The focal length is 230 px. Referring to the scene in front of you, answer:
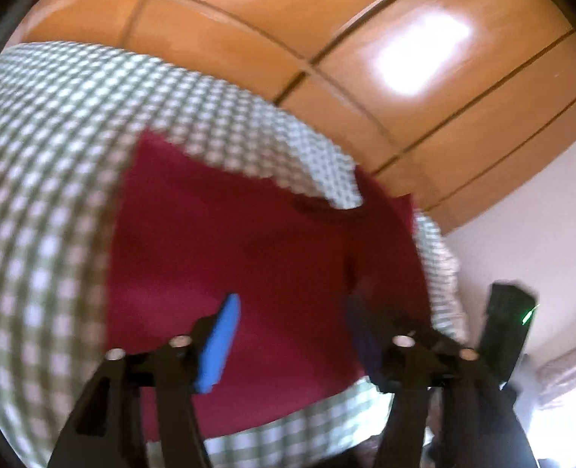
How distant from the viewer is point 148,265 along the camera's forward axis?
157mm

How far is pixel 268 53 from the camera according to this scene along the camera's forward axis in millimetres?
358

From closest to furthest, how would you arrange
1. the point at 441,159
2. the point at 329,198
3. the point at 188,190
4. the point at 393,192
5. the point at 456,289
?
1. the point at 188,190
2. the point at 329,198
3. the point at 441,159
4. the point at 393,192
5. the point at 456,289

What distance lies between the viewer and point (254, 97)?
1.322ft

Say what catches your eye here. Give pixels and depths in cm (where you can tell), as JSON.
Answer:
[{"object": "dark red cloth", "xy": [233, 244], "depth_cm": 21.4}, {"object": "green-and-white checked tablecloth", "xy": [59, 183]}]

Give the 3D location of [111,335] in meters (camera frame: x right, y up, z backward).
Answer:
(-0.126, -0.071, -0.118)

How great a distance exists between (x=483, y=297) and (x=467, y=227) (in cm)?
39.4

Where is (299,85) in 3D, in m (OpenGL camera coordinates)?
(0.022, 0.318, -0.427)

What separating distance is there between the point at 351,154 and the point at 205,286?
0.560 meters

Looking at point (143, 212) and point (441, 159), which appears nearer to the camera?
point (143, 212)

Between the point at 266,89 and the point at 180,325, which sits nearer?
the point at 180,325

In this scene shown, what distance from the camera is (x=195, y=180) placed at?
0.221 m

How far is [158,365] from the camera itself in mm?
58

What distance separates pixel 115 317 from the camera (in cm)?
12.6

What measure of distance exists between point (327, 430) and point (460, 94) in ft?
2.457

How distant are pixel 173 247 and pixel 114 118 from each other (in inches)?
7.18

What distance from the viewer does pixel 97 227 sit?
0.470 feet

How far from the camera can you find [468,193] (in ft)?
2.579
